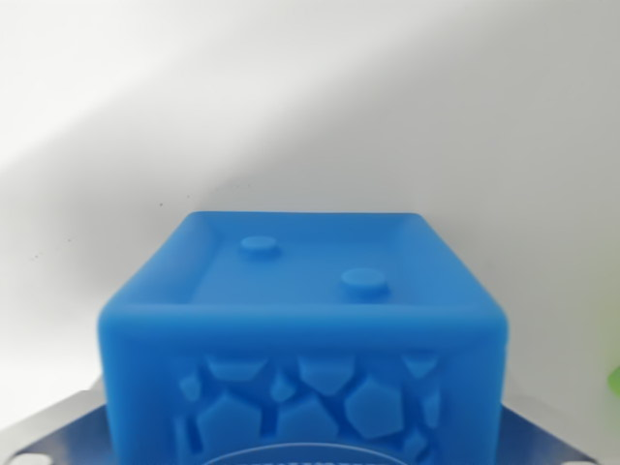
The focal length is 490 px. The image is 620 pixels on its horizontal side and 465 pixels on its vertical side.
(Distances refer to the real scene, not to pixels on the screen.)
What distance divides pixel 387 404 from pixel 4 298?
3.85 inches

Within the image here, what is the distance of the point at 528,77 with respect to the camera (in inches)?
4.02

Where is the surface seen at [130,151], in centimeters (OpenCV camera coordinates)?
(-4.1, -1.8, 10.7)

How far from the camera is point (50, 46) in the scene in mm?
101

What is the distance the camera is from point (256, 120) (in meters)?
0.105

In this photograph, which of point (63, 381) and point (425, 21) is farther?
point (63, 381)

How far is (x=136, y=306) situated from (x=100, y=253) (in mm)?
53

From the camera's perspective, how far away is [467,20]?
99mm

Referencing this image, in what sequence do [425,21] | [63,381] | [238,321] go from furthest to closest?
1. [63,381]
2. [425,21]
3. [238,321]

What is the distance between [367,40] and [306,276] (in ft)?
0.168

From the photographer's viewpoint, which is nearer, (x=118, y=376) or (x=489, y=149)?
(x=118, y=376)

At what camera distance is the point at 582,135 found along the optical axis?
4.16 inches

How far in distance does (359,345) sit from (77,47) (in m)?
0.084

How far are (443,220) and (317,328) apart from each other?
0.055m

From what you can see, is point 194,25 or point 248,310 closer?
point 248,310

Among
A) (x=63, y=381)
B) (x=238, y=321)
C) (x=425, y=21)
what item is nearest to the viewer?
(x=238, y=321)

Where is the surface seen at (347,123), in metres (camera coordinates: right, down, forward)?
(0.006, -0.024, 0.105)

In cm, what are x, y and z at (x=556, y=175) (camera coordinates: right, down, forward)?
(5.2, -1.3, 10.8)

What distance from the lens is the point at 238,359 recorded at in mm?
68

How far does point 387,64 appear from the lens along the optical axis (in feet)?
0.334

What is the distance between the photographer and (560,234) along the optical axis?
112 millimetres

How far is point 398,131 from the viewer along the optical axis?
10.6 cm
